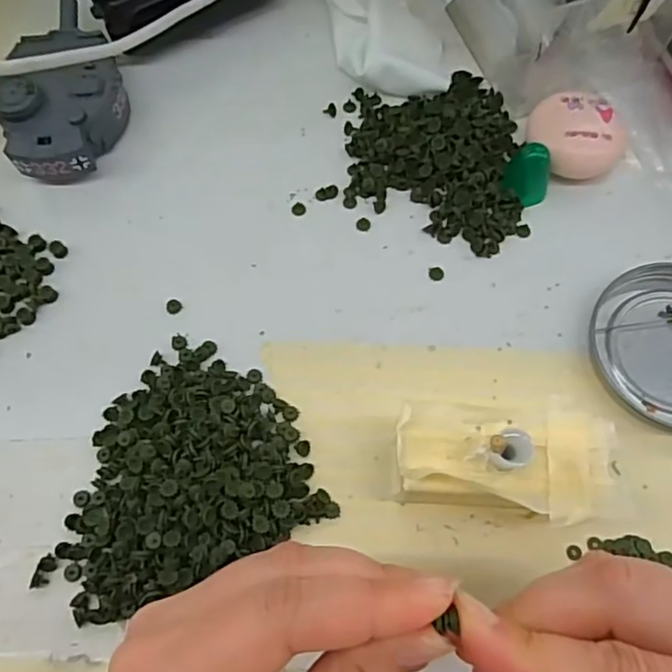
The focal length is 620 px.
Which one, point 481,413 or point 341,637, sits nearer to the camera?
point 341,637

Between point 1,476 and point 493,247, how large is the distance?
0.819 feet

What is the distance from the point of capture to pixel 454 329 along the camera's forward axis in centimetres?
29.3

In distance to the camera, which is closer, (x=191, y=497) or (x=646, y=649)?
(x=646, y=649)

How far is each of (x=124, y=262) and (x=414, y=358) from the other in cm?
15.0

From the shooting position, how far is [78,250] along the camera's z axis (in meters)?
0.31

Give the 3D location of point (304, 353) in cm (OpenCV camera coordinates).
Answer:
(-1.5, 0.8, 29.1)

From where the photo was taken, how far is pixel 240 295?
30.2 centimetres

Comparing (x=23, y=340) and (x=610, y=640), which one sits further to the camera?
(x=23, y=340)

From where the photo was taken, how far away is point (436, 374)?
11.19 inches

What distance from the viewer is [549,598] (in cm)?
16.4

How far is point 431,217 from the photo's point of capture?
0.31m

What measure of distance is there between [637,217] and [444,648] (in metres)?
0.24

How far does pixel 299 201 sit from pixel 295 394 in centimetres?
10.3

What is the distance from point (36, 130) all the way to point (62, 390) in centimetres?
13.2

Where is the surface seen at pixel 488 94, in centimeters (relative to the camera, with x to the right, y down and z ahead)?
(8.3, -13.2, 33.9)

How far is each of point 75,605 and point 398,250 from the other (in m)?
0.21

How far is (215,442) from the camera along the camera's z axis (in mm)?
262

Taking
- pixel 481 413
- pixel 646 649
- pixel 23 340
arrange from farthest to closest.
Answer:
pixel 23 340, pixel 481 413, pixel 646 649

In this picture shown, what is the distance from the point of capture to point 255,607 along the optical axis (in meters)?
0.16

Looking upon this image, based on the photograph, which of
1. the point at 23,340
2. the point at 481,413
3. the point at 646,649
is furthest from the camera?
the point at 23,340

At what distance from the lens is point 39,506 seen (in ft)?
0.86

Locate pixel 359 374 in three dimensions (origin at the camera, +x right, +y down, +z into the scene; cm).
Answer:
(1.1, 1.8, 28.6)
